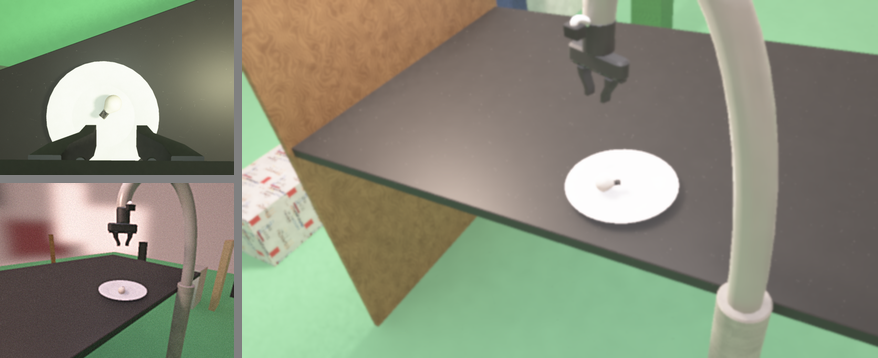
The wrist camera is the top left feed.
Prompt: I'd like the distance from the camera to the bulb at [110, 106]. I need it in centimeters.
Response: The depth is 33.8 cm.

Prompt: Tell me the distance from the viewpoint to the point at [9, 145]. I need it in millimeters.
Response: 378 mm, roughly.

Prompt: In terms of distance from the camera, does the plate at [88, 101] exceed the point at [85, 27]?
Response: No.

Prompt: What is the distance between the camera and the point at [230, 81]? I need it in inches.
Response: I'd estimate 14.9 in.

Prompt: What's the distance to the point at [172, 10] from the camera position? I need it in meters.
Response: Its depth is about 0.373 m.

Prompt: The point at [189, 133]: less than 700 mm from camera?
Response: Yes.

